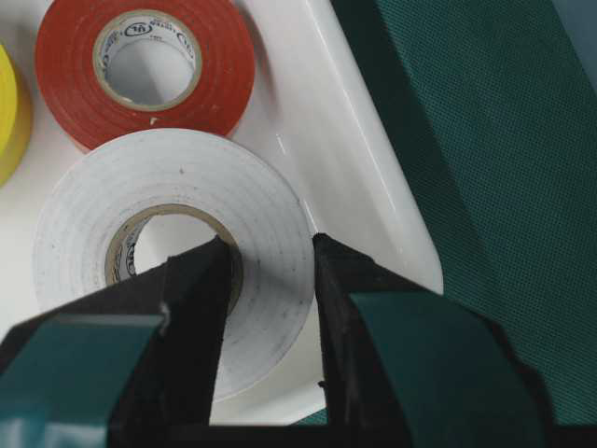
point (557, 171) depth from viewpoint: 25.5 centimetres
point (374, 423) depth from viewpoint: 7.7 centimetres
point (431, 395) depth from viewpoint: 7.7 centimetres
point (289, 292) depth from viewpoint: 14.1 centimetres
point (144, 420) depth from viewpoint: 8.2 centimetres
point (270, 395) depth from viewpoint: 20.8 centimetres
